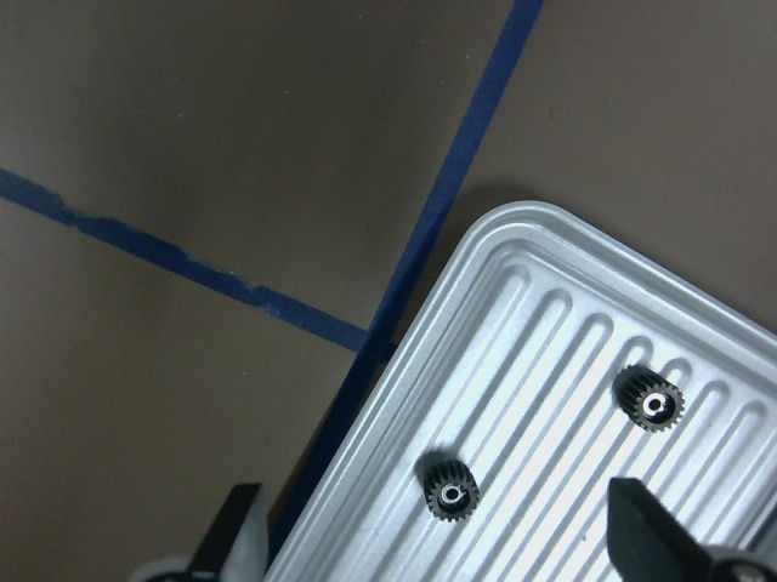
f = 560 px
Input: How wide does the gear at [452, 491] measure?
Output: Around 20 millimetres, I'd say.
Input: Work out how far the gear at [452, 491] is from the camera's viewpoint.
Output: Maybe 230 millimetres.
